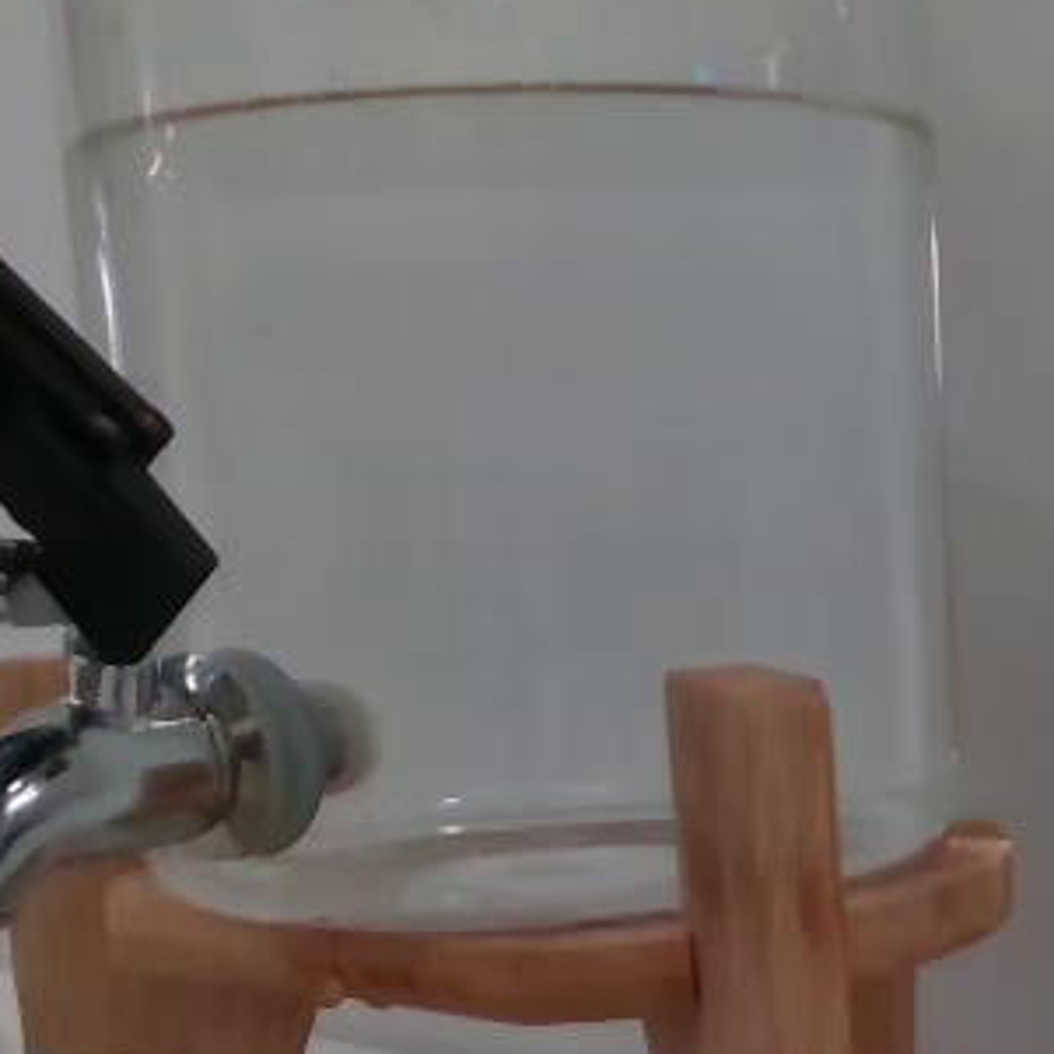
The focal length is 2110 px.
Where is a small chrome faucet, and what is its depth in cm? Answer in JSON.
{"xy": [197, 744], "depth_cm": 33.2}
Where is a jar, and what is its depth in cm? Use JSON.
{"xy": [509, 239], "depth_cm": 32.9}
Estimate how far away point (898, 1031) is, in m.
0.497
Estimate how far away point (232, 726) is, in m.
0.334
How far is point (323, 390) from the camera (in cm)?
33.4
